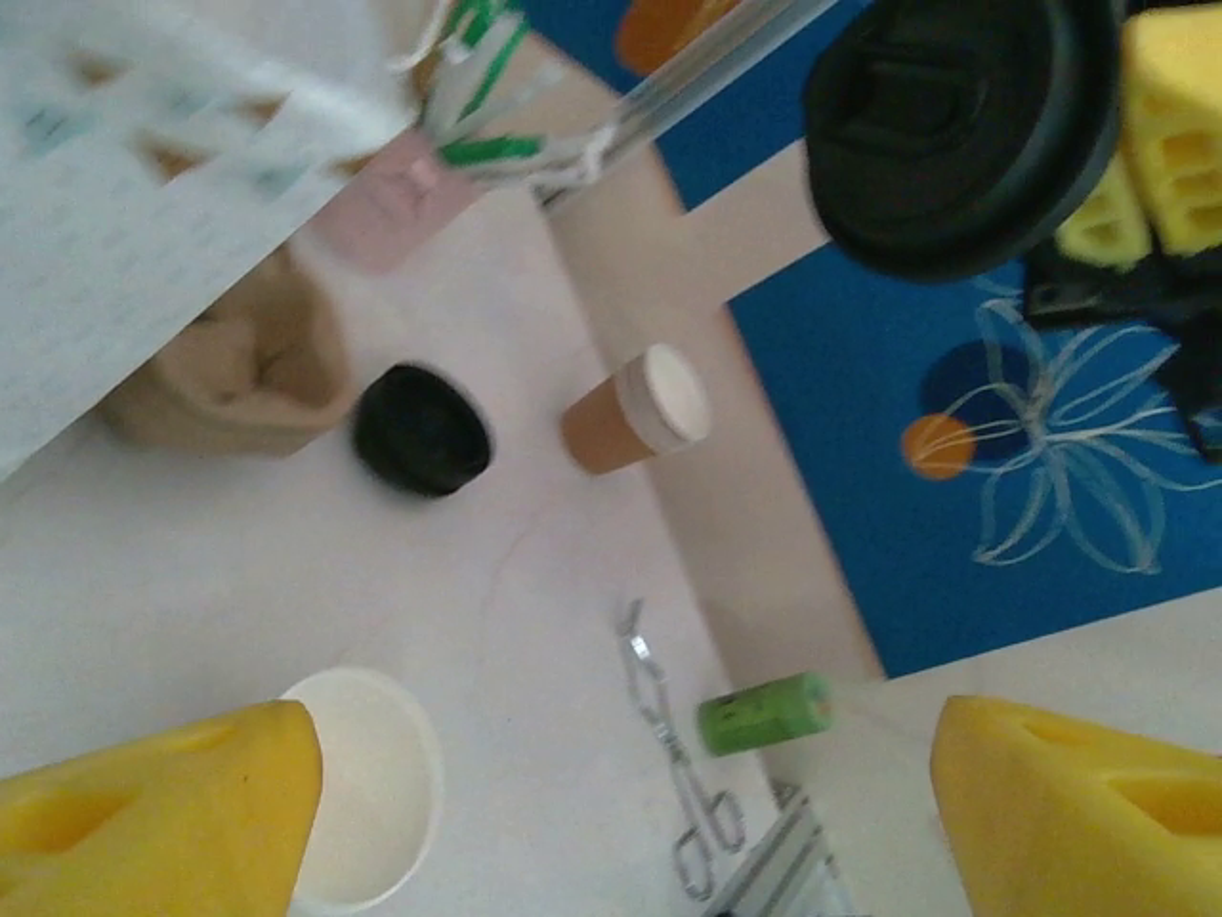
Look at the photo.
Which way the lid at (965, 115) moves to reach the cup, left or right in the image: left.
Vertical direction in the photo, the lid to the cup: down.
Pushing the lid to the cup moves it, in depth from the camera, farther
